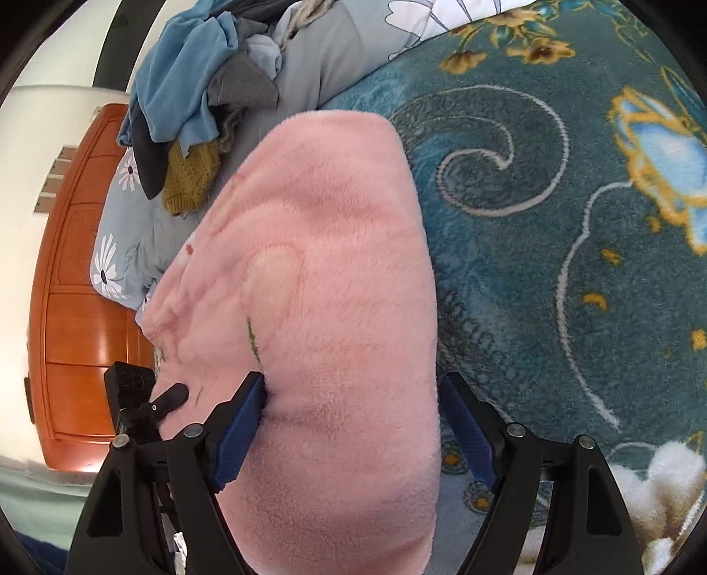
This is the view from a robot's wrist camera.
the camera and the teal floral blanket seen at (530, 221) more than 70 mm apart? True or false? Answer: true
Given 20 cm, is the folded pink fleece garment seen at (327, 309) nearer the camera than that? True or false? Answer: true
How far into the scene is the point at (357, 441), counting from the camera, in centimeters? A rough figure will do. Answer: approximately 8 cm
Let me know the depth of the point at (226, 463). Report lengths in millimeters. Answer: approximately 66 mm
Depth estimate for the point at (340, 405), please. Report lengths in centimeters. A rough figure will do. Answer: approximately 9 cm
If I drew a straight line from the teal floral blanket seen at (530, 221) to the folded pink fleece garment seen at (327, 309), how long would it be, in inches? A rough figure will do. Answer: approximately 3 in
